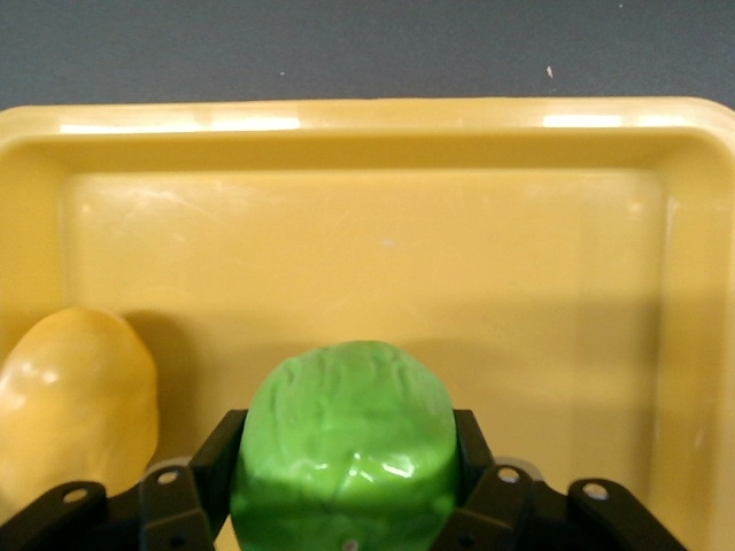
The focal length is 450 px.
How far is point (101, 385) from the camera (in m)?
0.173
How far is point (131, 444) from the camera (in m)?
0.182
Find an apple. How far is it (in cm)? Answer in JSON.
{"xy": [345, 443], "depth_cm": 11.5}
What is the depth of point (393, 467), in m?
0.113
